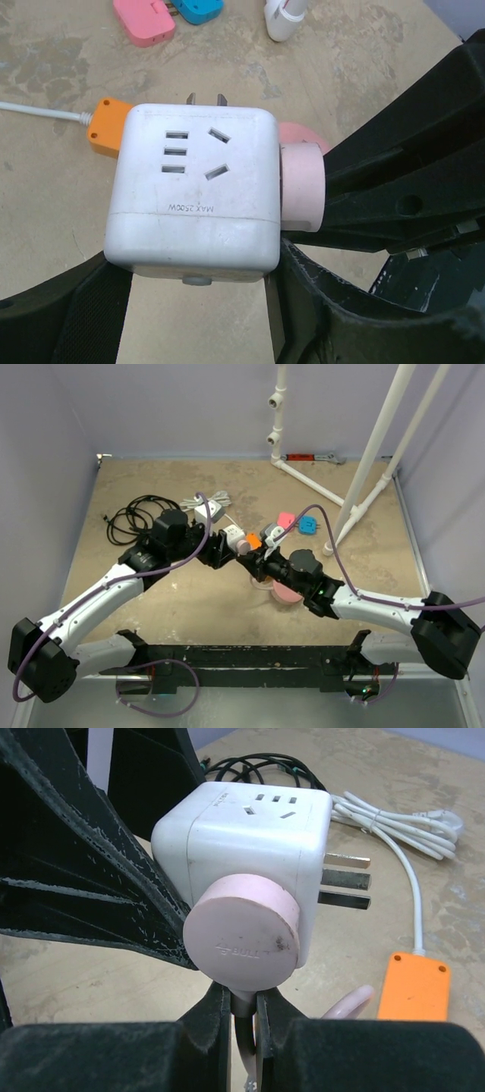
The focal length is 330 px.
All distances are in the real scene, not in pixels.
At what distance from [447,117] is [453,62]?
19 mm

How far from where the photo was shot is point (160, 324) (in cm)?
30.3

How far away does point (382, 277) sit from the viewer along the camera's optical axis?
398 millimetres

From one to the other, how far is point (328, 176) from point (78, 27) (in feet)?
1.12

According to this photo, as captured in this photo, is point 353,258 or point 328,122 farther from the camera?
point 328,122

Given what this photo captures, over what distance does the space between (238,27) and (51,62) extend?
229mm

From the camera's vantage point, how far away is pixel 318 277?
98mm

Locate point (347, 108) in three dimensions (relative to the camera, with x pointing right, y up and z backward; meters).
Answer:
(0.141, 0.099, -0.449)

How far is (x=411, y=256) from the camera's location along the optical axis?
177 mm

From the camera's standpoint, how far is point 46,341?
66 mm

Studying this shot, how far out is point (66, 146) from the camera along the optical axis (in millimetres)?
314

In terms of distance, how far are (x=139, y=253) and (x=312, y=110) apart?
1.222 ft

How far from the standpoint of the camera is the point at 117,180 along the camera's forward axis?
0.342 feet

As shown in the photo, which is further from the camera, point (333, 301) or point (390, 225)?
point (390, 225)

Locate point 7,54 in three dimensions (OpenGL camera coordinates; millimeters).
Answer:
(-241, 131, -316)

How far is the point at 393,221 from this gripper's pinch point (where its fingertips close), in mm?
92

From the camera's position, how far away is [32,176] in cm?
29.6

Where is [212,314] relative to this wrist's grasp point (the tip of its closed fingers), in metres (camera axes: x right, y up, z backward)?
(-0.012, -0.106, -0.175)

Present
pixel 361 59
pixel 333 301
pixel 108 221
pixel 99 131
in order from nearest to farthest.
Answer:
pixel 333 301
pixel 108 221
pixel 99 131
pixel 361 59

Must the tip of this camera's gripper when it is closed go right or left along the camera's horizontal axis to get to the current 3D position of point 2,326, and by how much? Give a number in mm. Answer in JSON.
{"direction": "left", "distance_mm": 23}

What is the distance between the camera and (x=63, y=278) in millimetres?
91

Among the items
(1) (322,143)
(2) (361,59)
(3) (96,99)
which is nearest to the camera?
(3) (96,99)

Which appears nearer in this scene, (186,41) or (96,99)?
(96,99)

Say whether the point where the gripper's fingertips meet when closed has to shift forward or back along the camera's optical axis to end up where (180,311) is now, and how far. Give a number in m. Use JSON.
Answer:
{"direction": "forward", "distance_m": 0.165}

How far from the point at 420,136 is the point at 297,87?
1.041 feet

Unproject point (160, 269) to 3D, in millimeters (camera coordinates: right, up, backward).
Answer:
(-26, -28, -102)

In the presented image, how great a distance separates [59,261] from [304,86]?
1.151ft
